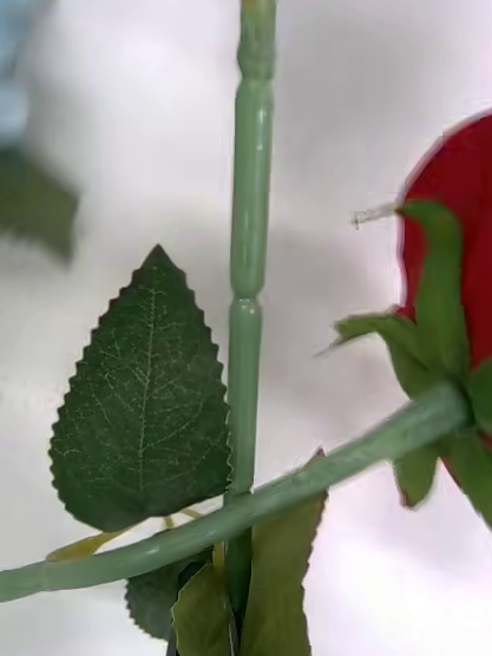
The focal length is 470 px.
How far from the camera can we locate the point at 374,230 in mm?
159

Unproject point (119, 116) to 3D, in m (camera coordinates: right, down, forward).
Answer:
(-0.040, -0.067, 0.146)

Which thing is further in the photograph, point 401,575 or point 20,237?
point 401,575

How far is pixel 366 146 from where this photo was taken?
15.8cm

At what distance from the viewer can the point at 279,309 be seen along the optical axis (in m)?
0.16

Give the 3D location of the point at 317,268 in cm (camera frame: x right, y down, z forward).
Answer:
(2.4, -2.0, 15.7)

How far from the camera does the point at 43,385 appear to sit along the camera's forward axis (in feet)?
0.48

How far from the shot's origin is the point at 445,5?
0.526 feet

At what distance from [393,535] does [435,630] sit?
0.04 metres

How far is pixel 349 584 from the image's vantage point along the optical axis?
0.16 metres

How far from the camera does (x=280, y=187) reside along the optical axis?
0.15 m

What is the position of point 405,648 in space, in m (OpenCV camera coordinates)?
(0.059, 0.118, 0.167)

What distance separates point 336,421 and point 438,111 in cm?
11.1

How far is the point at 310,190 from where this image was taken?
0.16 meters

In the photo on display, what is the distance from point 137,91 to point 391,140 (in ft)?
0.28

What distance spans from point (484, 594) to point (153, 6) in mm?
233

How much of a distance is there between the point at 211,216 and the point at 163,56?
5.2 centimetres

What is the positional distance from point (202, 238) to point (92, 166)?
0.134 feet

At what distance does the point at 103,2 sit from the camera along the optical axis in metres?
0.14

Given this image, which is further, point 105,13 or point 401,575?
point 401,575

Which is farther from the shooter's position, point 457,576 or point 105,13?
point 457,576
